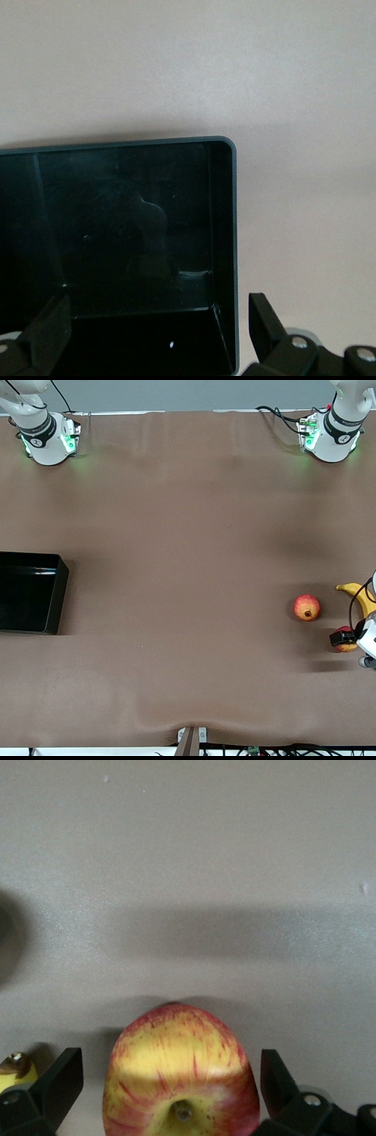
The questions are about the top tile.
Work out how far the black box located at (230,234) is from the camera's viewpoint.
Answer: Roughly 11.4 in from the viewpoint.
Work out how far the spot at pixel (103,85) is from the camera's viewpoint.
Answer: Roughly 13.0 in from the viewpoint.
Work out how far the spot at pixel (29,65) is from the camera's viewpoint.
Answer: Roughly 12.7 in from the viewpoint.
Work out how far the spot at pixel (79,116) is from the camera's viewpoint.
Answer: Roughly 13.3 in from the viewpoint.
